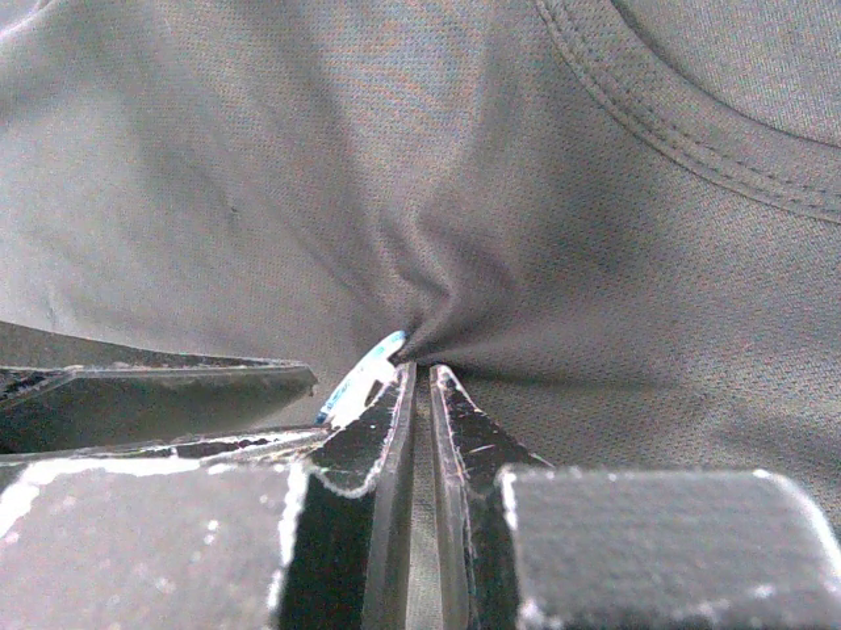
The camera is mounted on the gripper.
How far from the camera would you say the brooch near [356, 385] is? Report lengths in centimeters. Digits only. 15.4
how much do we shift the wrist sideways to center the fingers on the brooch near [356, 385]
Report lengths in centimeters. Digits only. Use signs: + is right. -2.0
